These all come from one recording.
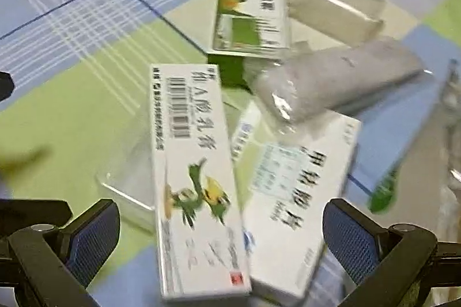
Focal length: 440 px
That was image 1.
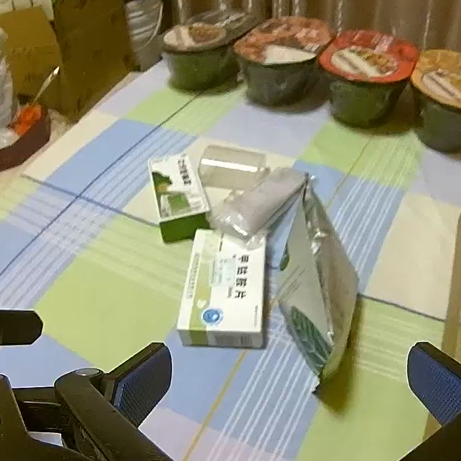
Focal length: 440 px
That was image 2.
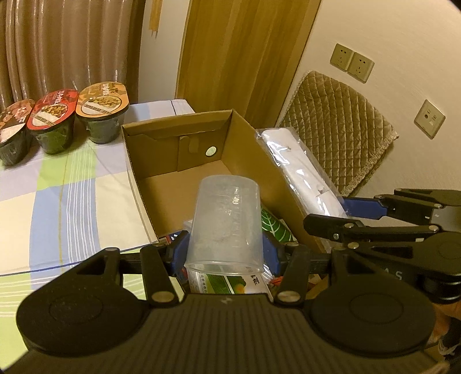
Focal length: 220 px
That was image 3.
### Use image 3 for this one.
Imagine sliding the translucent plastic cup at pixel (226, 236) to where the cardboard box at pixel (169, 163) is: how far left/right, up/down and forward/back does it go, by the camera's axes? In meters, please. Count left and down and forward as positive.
(0.112, -0.073, 0.270)

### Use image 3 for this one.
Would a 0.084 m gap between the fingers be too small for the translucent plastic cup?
No.

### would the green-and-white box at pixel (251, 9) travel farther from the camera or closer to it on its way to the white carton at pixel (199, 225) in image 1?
closer

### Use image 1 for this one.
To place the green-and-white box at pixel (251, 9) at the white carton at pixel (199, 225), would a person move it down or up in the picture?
down

